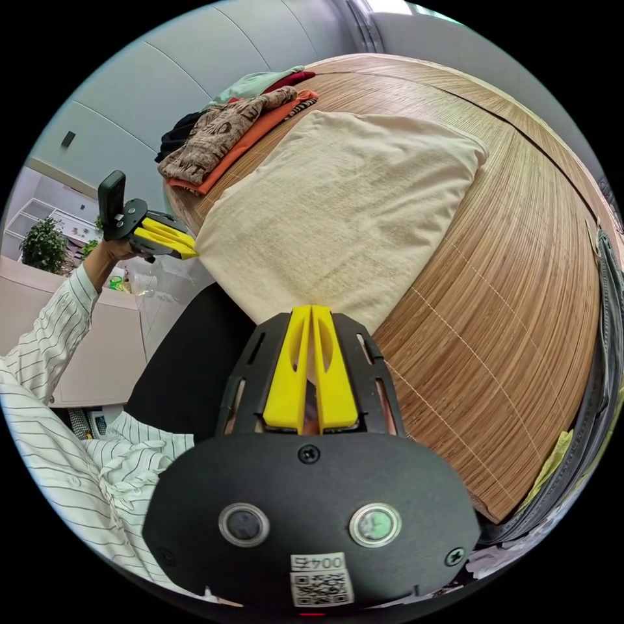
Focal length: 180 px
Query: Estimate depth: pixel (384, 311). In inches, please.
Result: about 6.1 in
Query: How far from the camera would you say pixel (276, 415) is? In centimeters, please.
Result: about 6.0 cm
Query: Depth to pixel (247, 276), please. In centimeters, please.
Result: about 19.8 cm
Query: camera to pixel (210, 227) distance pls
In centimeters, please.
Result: about 21.8 cm
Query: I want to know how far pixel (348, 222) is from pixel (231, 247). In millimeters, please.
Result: about 148 mm
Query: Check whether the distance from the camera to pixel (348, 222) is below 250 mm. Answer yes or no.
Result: yes
